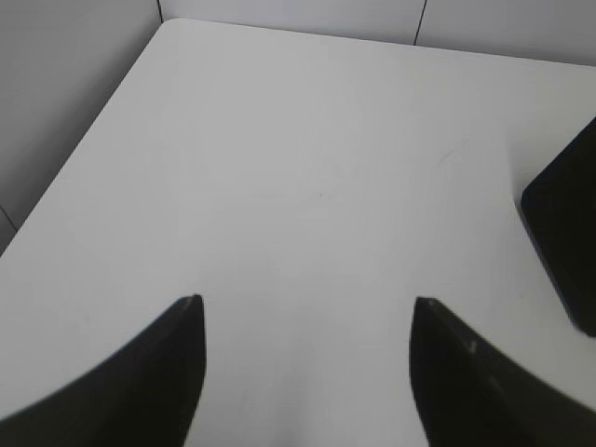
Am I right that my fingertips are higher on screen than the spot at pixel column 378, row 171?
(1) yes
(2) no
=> 2
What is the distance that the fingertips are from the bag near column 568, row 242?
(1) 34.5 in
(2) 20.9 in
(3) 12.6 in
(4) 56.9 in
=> 3
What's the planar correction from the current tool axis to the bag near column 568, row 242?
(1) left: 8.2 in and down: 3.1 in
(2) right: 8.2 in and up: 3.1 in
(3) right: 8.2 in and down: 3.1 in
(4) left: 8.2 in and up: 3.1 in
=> 3
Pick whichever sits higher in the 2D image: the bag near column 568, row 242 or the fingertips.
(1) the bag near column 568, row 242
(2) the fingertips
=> 1
